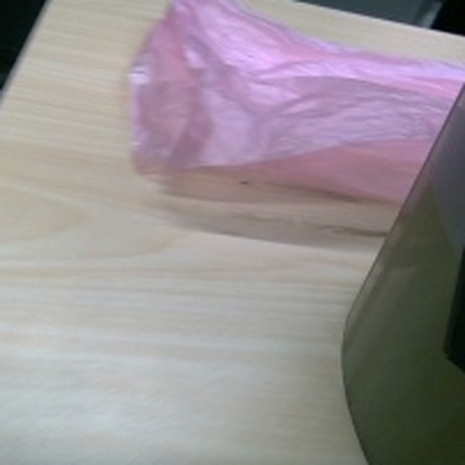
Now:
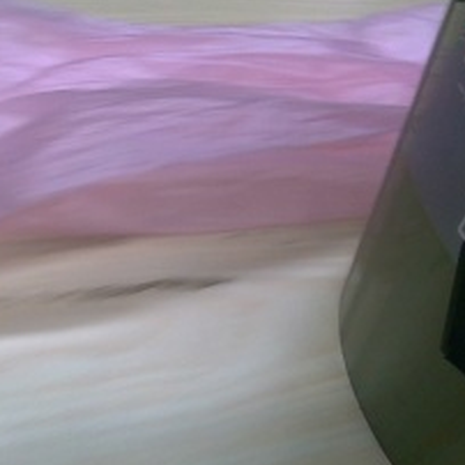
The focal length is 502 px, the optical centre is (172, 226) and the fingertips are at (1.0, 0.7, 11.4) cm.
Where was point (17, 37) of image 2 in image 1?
[249, 36]
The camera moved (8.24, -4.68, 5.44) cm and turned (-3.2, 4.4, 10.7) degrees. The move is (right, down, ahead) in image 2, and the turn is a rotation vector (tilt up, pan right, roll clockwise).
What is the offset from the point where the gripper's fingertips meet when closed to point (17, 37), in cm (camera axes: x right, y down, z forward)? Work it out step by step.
Match in image 1: (249, 36)
Lens distortion: small
Without the rotation = (249, 36) rotated by (3.2, -4.4, -10.7) degrees = (172, -3)
Disparity in x = 172 − 17 = 155 px
Pixels from centre = 172 − 172 = 0 px
Depth = (focal length × move right − pixels from centre × move ahead) ÷ disparity = (502 × 8.24 − 0 × 5.44) ÷ 155 = (4136.48 − 0) ÷ 155 = 4136.48 ÷ 155 = 26.7 cm
Right of the camera = (x − centre x) × depth ÷ focal length = (17 − 172) × 26.7 ÷ 502 = -8.2 cm
Down from the camera = (y − centre y) × depth ÷ focal length = (37 − 226) × 26.7 ÷ 502 = -10.1 cm
From the fingertips = (right, down, depth) − fingertips = (-8.2, -10.1, 26.7) − (1.0, 0.7, 11.4) = (-9.2, -10.8, 15.3) cm
Is that point where the fingertips would close? no
